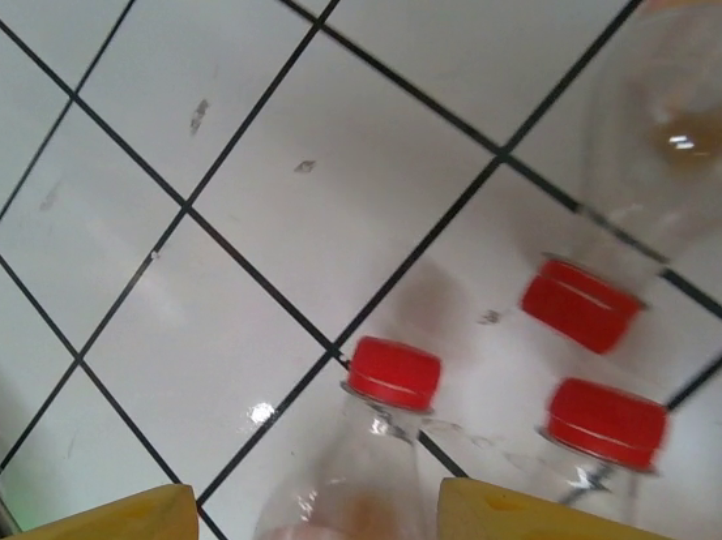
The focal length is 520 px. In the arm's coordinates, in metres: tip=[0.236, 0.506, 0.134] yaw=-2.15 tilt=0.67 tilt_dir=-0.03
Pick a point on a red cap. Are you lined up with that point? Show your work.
Red cap: at (398, 375)
Where the gripper would land if it went straight down: (427, 431)
Gap right in the image ≈ 0.000 m
Gap up in the image ≈ 0.022 m
Image right, in the arm's axes = (cos(yaw), sin(yaw)) = (cos(-2.15), sin(-2.15)) = (-0.547, -0.837)
Image up, in the arm's axes = (-sin(yaw), cos(yaw)) = (0.837, -0.547)
Move = gap right * image right + gap up * image up = 0.000 * (-0.547, -0.837) + 0.022 * (0.837, -0.547) = (0.018, -0.012) m
Target = tip + move = (0.236, 0.506) + (0.018, -0.012) = (0.254, 0.494) m
Length of the move = sqrt(0.018^2 + (-0.012)^2) = 0.022 m
Lined up (within 0.02 m)? 0.022 >= 0.02, so no
